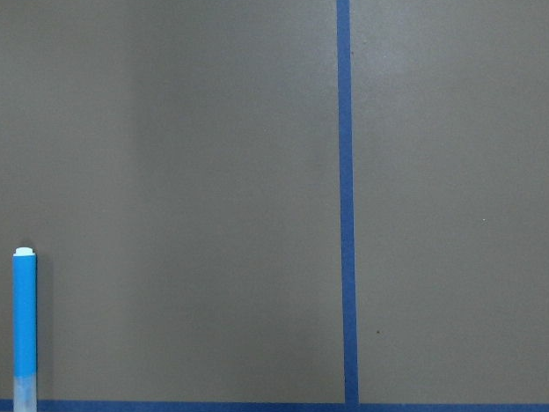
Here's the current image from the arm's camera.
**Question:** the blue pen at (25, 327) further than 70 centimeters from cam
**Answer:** no

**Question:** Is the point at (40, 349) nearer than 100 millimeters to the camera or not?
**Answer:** no

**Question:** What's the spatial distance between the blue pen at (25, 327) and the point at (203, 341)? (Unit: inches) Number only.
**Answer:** 6

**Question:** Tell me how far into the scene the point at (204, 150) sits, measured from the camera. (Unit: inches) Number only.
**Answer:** 13

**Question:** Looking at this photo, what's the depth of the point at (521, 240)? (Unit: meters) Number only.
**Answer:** 0.30

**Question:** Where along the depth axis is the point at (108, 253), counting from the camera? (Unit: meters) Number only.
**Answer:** 0.33

